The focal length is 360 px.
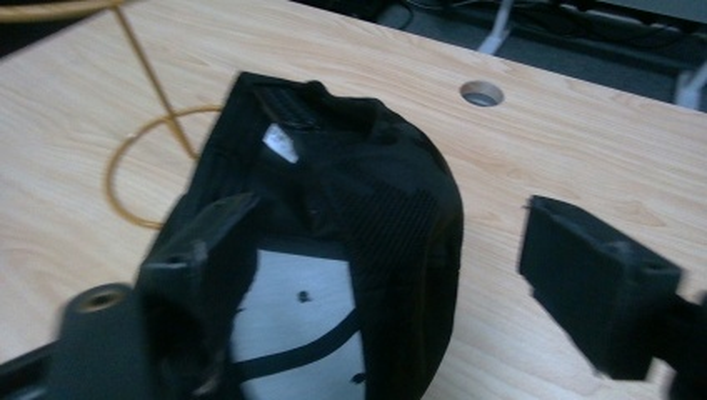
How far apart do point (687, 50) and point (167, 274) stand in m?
2.266

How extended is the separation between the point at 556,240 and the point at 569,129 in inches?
13.78

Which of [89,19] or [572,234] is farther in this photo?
[89,19]

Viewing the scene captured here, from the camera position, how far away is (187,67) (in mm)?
445

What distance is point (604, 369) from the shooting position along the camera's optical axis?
7.1cm

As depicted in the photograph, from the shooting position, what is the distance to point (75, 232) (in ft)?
0.974

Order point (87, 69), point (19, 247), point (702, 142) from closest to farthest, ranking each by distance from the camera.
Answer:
point (19, 247) → point (702, 142) → point (87, 69)

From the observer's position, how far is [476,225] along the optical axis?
11.84 inches

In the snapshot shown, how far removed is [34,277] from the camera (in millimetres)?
272

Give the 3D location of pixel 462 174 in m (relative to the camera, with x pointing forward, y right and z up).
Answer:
(0.336, 0.103, 0.025)

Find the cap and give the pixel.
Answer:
[367,190]

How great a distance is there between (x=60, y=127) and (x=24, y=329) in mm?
225

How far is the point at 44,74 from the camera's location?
17.23 inches

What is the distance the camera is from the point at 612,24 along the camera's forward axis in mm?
1755

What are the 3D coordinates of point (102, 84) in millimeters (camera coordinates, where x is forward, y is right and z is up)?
(424, -295, 138)

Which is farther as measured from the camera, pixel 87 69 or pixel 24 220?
pixel 87 69

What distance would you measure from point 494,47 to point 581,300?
5.733ft

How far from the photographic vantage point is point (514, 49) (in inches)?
63.85
